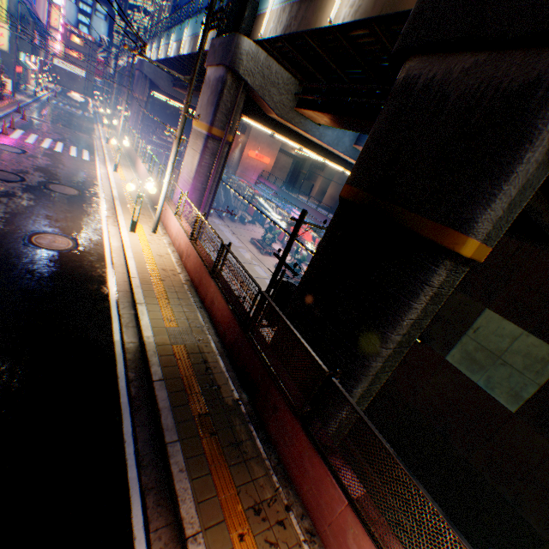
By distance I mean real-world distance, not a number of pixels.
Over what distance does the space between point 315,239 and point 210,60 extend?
23795mm

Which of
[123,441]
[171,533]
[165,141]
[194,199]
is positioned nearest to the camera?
[171,533]

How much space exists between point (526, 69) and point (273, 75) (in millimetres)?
12905

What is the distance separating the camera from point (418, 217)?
5.30m

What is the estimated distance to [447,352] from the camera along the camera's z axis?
13125 millimetres

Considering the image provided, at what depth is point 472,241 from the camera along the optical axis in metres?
4.84

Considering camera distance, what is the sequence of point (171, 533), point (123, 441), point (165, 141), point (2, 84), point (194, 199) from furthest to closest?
point (165, 141)
point (2, 84)
point (194, 199)
point (123, 441)
point (171, 533)

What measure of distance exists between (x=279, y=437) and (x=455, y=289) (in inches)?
465

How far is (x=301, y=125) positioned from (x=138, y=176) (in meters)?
12.2

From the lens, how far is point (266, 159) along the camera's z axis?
1967 inches

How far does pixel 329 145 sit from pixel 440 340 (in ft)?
43.9

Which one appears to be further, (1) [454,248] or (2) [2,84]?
(2) [2,84]

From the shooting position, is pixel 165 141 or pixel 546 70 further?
pixel 165 141

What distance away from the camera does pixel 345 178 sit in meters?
61.3

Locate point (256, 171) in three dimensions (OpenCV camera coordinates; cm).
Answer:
(-339, -1882, 5041)

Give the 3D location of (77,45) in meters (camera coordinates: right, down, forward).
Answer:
(-46.21, -53.66, 64.44)

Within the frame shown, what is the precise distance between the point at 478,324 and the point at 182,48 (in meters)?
28.9

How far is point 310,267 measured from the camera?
7.60 meters

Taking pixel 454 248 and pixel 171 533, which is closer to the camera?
pixel 171 533

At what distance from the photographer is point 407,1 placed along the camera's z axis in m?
6.81

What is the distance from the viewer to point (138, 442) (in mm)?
4812

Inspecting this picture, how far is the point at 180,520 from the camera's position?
401 cm

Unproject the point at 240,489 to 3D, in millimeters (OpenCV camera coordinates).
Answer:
(-570, 3614, 4617)
